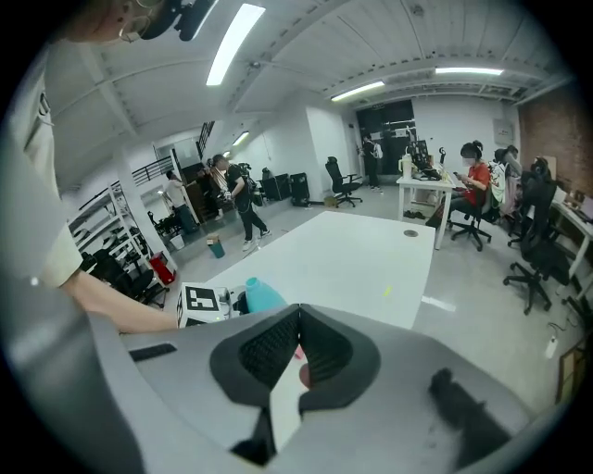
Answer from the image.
Point (287, 241) — depth? Use a full sentence. Measured from the camera, point (287, 241) is 2.0 feet away.
Figure out the depth difference between point (211, 283) and the closer point (247, 286)
Use a full sentence. Behind point (247, 286), at a greater camera distance, sits point (211, 283), by 0.7 feet.
Point (287, 241) is how far from point (199, 201)? Tell me briefly. Straight-line distance, point (199, 201) to point (287, 241): 14.3 feet.
Is point (283, 121) or is point (355, 147) the farther one from the camera? Use a full sentence. Out of point (283, 121) and point (355, 147), the one further from the camera is point (355, 147).
Tell me the distance from the viewpoint to point (199, 201). Use a full sentence. Looking through the camera, point (199, 201) is about 11.8 feet away.
Need depth of point (318, 181) from the camera. Use a full sentence. From where the picture was taken, point (318, 181) is about 10.7 feet away.
